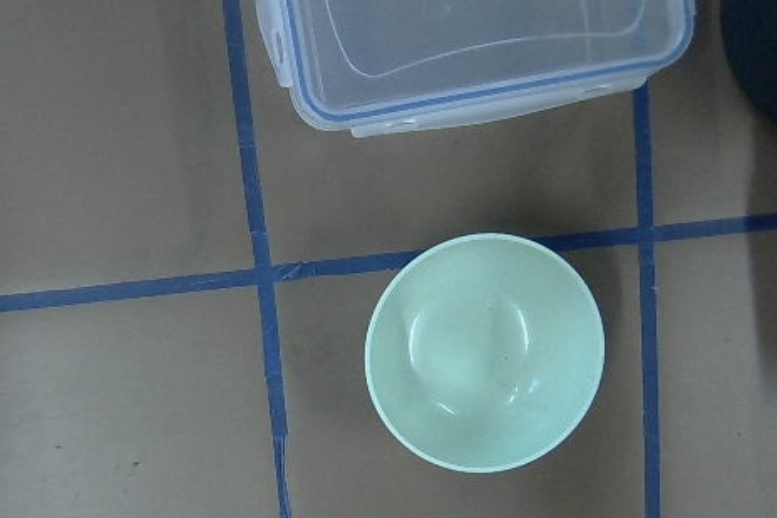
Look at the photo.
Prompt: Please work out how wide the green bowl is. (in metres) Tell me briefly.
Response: The true width of the green bowl is 0.134 metres.

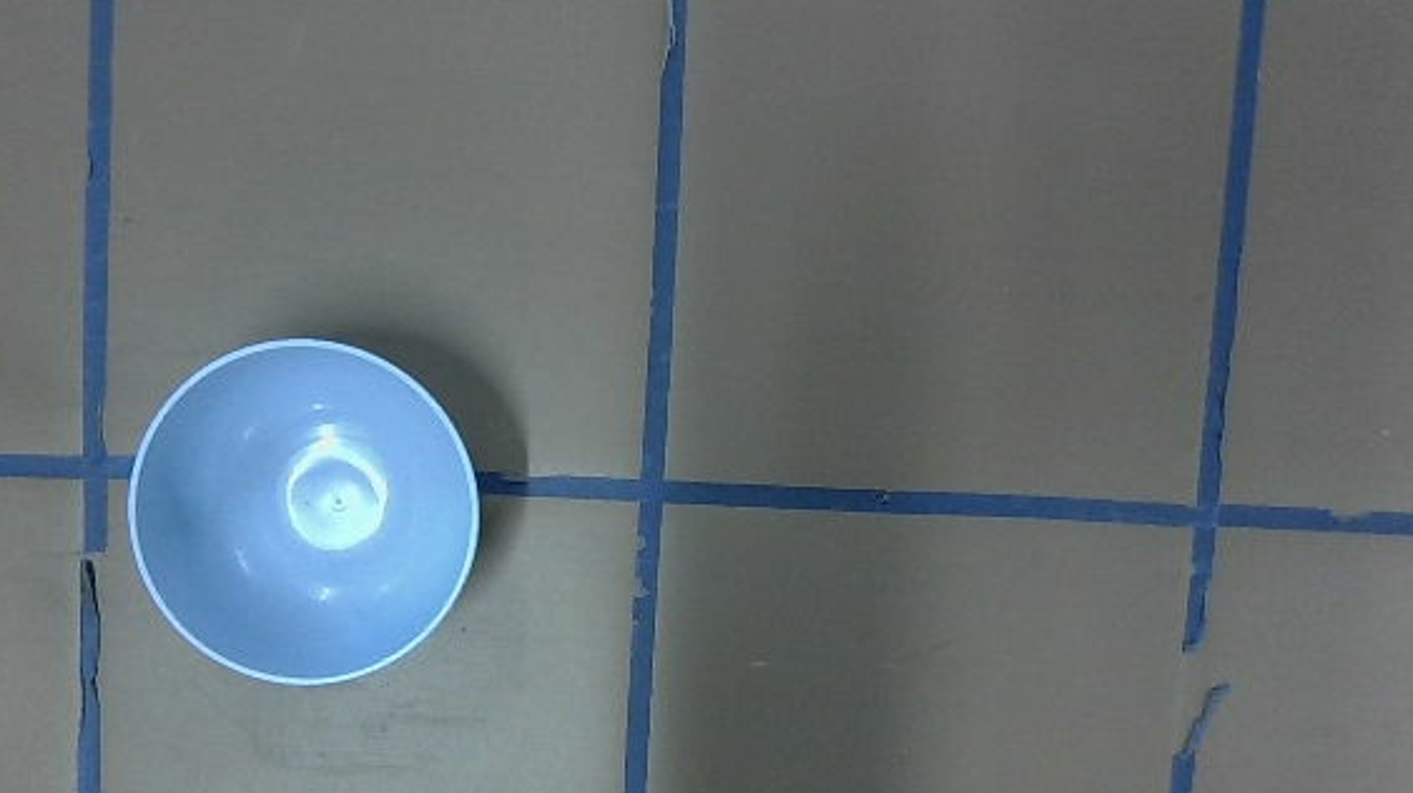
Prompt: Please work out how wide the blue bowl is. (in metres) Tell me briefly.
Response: The true width of the blue bowl is 0.137 metres.

